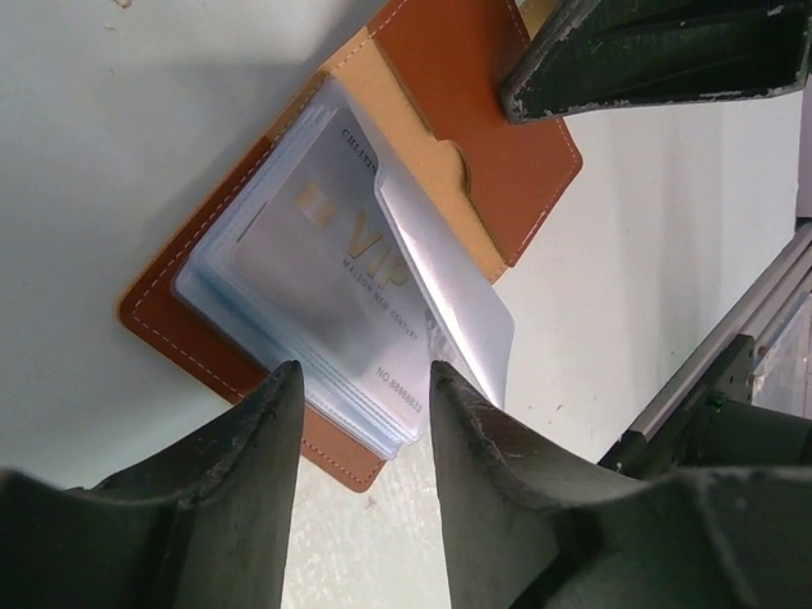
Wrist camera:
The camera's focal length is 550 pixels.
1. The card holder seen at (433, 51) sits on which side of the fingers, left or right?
right
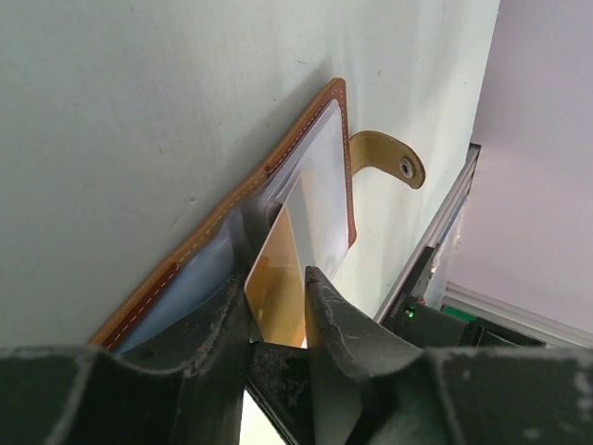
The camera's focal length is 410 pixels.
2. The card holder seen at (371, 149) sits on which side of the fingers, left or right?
right
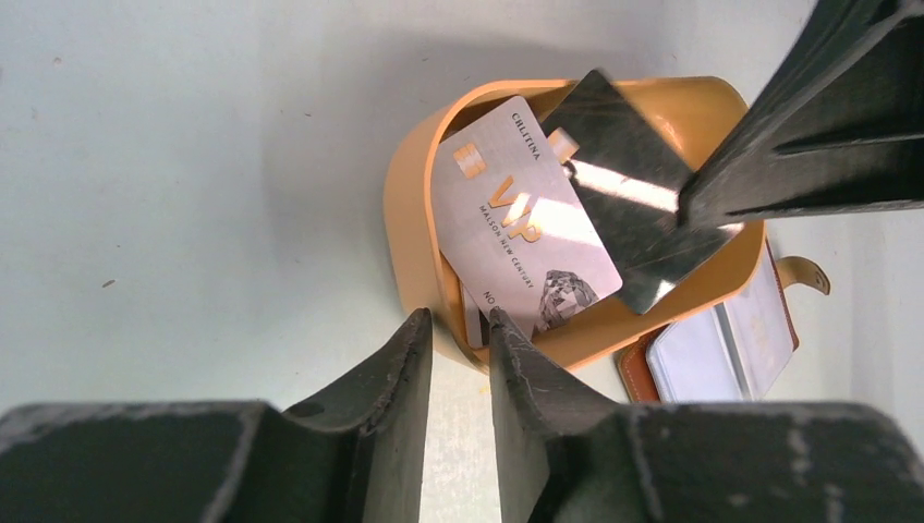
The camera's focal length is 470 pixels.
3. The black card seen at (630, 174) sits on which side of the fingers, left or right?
right
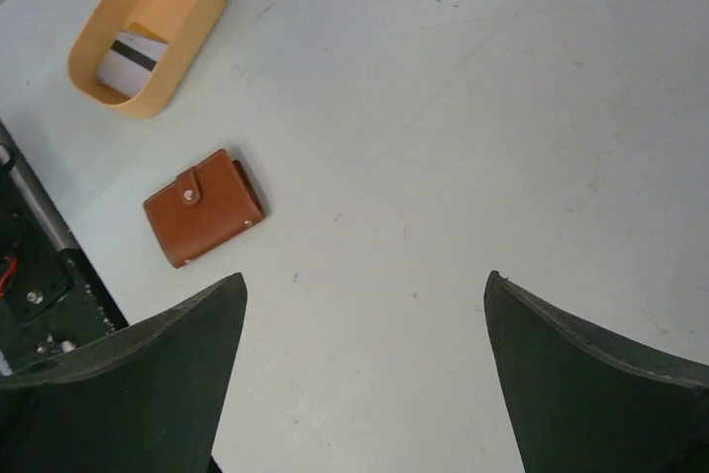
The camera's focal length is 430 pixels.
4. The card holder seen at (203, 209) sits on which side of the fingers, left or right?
left
